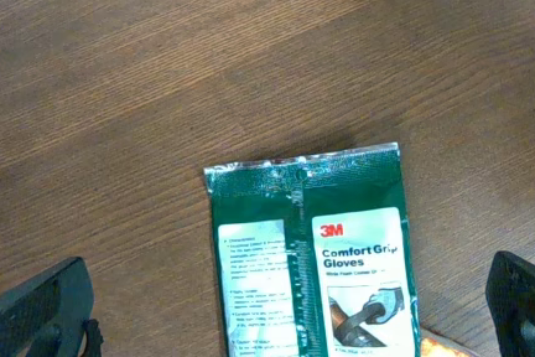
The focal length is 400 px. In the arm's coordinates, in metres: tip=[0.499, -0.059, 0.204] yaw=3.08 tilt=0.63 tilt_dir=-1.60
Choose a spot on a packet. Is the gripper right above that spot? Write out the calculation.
Packet: at (308, 210)
Spot straight below the gripper: (295, 229)
Gap right in the image ≈ 0.009 m
Gap up in the image ≈ 0.014 m
Image right, in the arm's axes = (cos(yaw), sin(yaw)) = (cos(3.08), sin(3.08)) = (-0.998, 0.062)
Image up, in the arm's axes = (-sin(yaw), cos(yaw)) = (-0.062, -0.998)
Move = gap right × image right + gap up × image up = 0.009 × (-0.998, 0.062) + 0.014 × (-0.062, -0.998) = (-0.010, -0.013) m
Target = tip + move = (0.499, -0.059) + (-0.010, -0.013) = (0.489, -0.072) m
Length of the move = √((-0.010)² + (-0.013)²) = 0.016 m
Lined up (within 0.02 m)? 0.016 < 0.02, so yes
